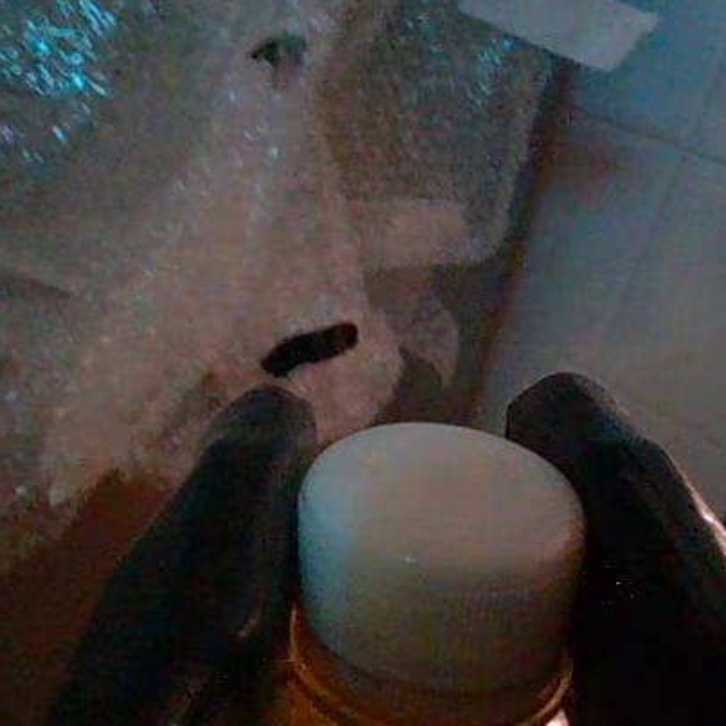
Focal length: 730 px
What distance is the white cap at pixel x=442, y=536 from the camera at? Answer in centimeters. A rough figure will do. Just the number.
6

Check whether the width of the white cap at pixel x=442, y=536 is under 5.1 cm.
yes

